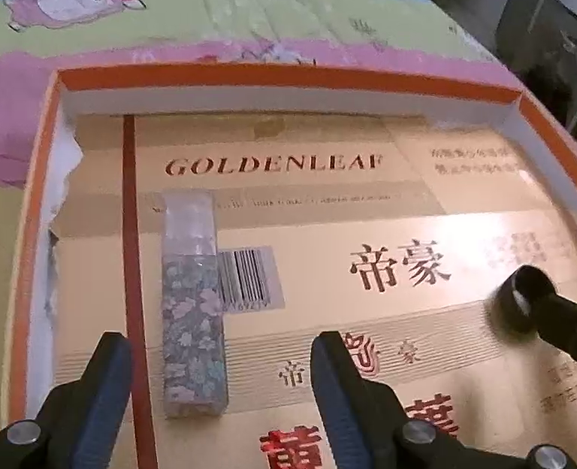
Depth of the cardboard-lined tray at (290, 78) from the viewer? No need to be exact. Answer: about 24 centimetres
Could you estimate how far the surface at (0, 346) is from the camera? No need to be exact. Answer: about 14 centimetres
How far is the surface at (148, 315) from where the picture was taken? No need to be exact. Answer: about 16 centimetres
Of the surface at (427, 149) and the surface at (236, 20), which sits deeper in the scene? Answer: the surface at (236, 20)
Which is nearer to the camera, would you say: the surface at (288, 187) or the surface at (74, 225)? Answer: the surface at (74, 225)
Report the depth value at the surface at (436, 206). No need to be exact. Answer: about 23 centimetres
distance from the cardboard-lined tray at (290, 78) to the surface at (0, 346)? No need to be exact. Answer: about 19 centimetres
